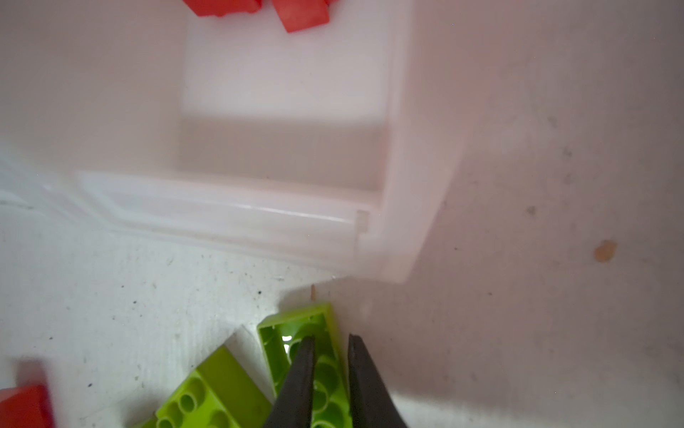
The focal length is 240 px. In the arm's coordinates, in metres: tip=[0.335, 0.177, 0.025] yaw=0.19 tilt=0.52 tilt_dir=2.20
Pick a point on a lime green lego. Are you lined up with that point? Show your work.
Lime green lego: at (217, 398)
Spot straight below the gripper: (327, 346)
Gap right in the picture ≈ -0.045 m
Gap up in the picture ≈ -0.022 m
Picture right, in the arm's axes = (cos(yaw), sin(yaw)) = (cos(0.19), sin(0.19)) = (0.982, 0.189)
Picture up, in the arm's axes = (-sin(yaw), cos(yaw)) = (-0.189, 0.982)
Move = gap right * picture right + gap up * picture up = -0.045 * (0.982, 0.189) + (-0.022) * (-0.189, 0.982) = (-0.040, -0.030) m
Target = tip + move = (0.335, 0.177) + (-0.040, -0.030) = (0.295, 0.147) m
Distance to move = sqrt((-0.040)^2 + (-0.030)^2) = 0.050 m
Lined up (within 0.02 m)? 0.050 >= 0.02, so no
